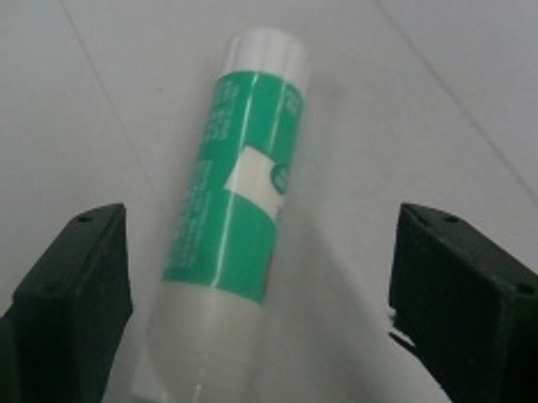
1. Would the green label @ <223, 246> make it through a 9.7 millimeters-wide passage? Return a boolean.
false
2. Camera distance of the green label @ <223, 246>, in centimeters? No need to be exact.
about 11 centimeters
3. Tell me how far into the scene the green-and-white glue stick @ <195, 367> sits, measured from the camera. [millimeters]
about 99 millimeters
